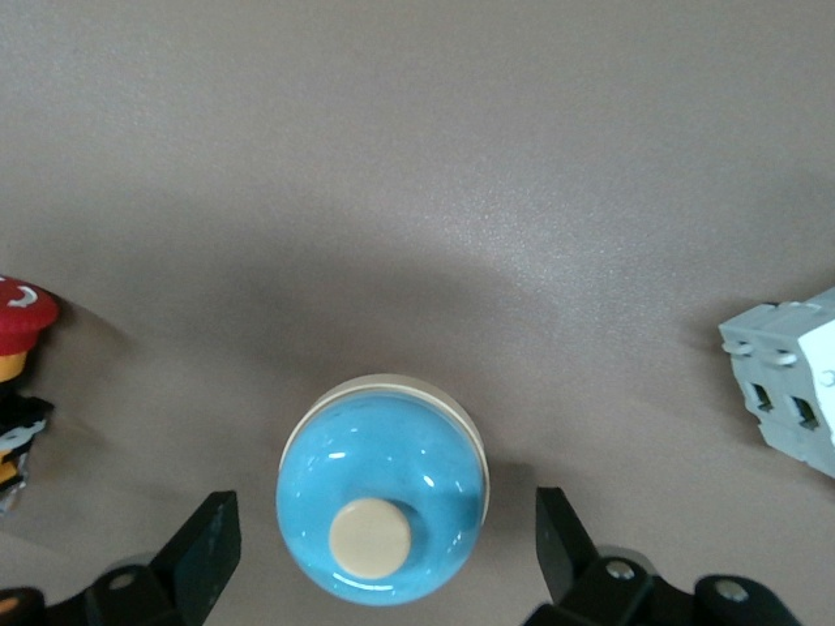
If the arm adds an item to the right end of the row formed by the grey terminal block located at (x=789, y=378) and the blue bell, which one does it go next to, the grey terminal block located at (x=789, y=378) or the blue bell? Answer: the grey terminal block
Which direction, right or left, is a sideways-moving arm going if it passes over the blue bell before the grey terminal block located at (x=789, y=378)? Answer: right
